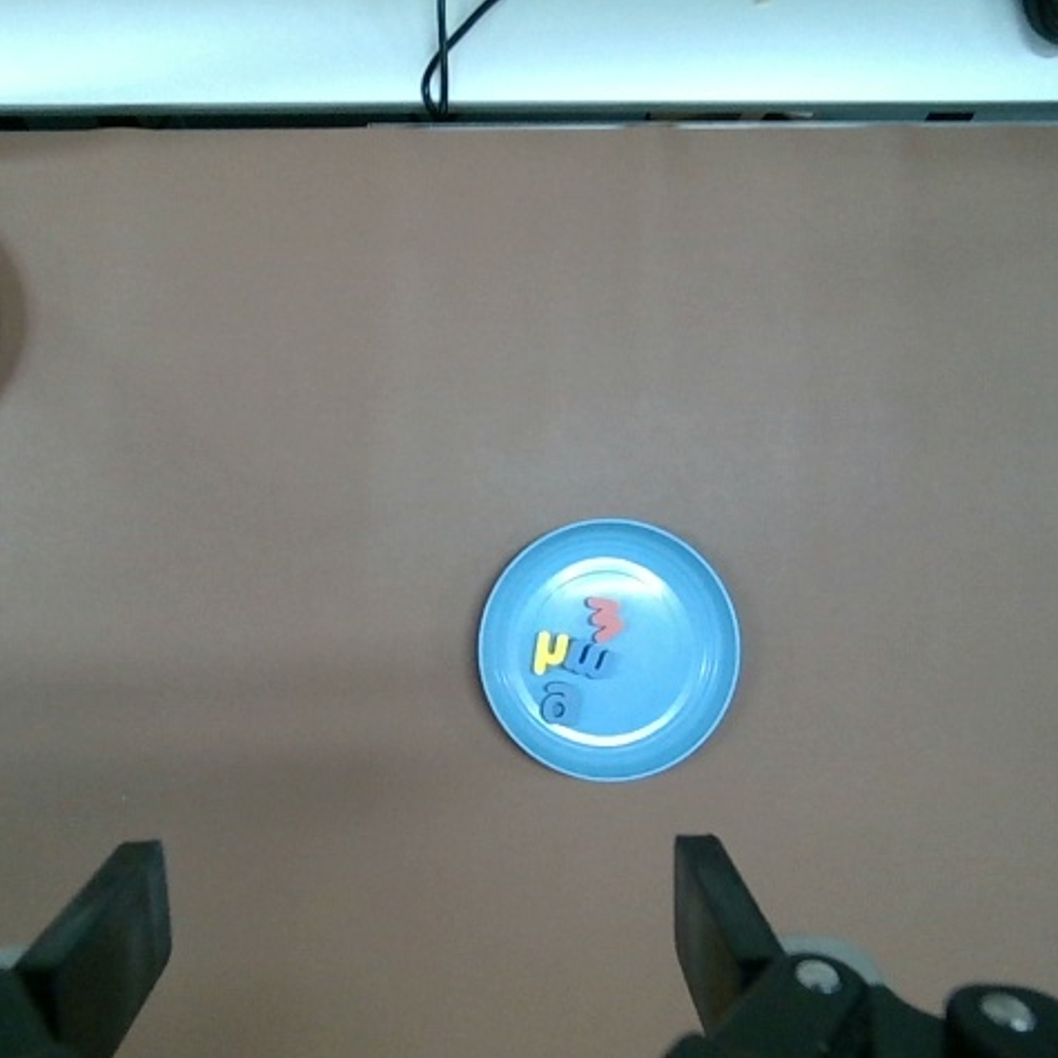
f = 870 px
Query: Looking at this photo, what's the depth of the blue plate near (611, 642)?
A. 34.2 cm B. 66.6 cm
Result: B.
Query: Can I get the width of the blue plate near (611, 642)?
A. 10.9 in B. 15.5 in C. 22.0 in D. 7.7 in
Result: D.
